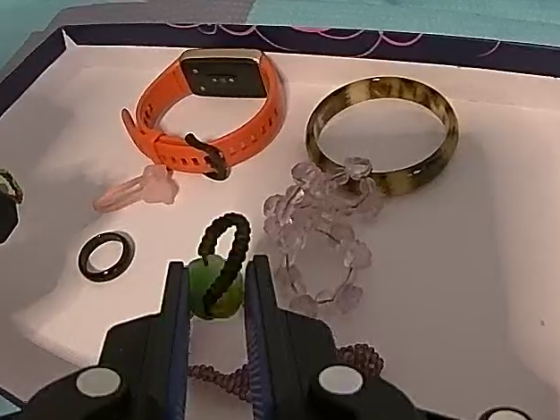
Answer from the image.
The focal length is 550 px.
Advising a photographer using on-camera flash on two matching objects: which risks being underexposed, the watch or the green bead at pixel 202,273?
The watch.
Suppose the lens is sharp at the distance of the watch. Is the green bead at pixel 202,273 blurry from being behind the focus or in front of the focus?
In front of the focus.
